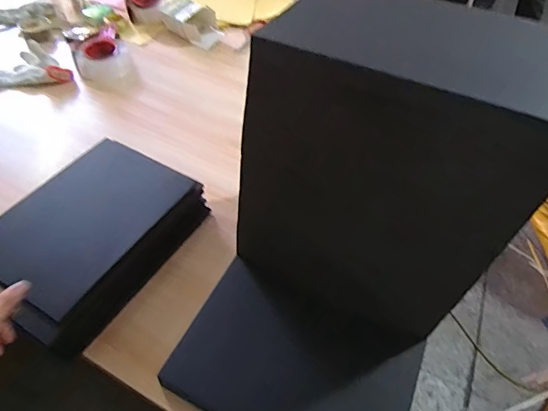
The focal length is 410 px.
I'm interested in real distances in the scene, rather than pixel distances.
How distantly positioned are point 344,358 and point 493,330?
1.24 meters

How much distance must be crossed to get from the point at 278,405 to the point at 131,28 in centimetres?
104.6

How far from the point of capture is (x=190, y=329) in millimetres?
559

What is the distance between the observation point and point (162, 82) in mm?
1011

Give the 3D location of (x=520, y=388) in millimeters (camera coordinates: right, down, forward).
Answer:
(809, 604, 1398)

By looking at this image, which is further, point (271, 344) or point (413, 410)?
point (413, 410)

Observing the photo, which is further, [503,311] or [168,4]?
[503,311]

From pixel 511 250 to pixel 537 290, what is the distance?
0.604ft

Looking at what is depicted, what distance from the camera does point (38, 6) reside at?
3.714 feet

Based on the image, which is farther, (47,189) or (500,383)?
(500,383)

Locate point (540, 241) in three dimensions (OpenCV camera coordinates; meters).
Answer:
(1.085, 0.147, 1.736)

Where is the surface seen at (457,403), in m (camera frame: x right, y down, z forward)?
(0.580, 0.630, 1.341)

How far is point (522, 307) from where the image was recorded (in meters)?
1.71

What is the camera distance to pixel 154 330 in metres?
0.61

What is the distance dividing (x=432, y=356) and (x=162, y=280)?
1143mm

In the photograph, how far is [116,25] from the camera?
112.4 cm

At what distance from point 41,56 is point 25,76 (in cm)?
6.1

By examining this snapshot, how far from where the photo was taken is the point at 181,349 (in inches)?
21.33

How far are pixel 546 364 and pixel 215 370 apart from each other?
140.8 centimetres

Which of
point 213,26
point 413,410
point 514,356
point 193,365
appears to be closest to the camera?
point 193,365

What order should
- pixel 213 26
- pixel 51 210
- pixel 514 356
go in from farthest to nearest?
pixel 514 356, pixel 213 26, pixel 51 210

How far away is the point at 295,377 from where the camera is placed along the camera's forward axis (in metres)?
0.53

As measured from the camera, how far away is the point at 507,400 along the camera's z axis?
134.4cm
